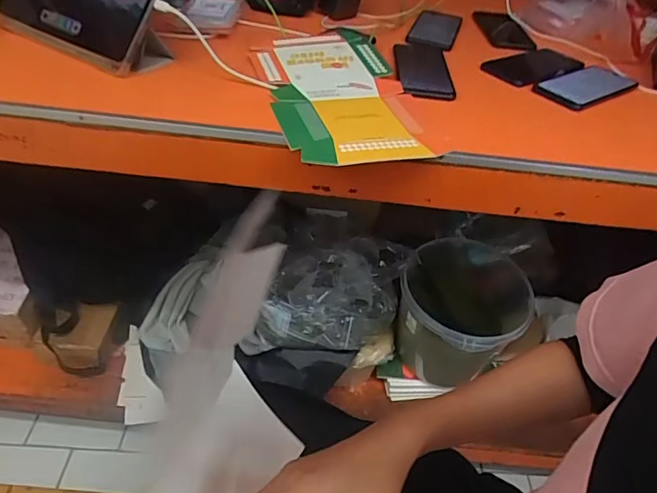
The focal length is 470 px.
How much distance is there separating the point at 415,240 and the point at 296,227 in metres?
0.285

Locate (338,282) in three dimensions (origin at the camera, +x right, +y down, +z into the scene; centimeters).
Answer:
(1.8, 6.9, 89.3)

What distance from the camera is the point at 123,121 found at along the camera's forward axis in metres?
0.493

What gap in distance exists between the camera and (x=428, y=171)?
19.68 inches

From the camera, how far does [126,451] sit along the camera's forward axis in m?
1.016

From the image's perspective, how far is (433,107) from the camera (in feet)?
2.333

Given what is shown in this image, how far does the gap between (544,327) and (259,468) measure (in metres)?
0.851

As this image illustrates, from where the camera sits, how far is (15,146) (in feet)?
1.723

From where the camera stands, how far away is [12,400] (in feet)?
3.065

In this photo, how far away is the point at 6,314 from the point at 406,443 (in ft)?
2.967

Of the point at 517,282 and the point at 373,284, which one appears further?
the point at 517,282

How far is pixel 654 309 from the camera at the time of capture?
319 millimetres

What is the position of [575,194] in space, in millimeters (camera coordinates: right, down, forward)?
(271, -57, 518)

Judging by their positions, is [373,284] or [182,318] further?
[182,318]

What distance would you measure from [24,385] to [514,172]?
3.278ft

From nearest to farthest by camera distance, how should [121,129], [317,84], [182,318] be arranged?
1. [121,129]
2. [317,84]
3. [182,318]

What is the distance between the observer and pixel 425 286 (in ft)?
3.711

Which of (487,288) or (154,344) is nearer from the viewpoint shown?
(154,344)

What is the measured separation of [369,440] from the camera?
1.027ft

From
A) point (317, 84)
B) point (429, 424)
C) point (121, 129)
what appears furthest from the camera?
point (317, 84)

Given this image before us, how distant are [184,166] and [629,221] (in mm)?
504

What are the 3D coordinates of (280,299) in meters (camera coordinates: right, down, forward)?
(-0.091, 0.100, 0.884)

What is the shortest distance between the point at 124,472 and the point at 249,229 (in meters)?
0.580
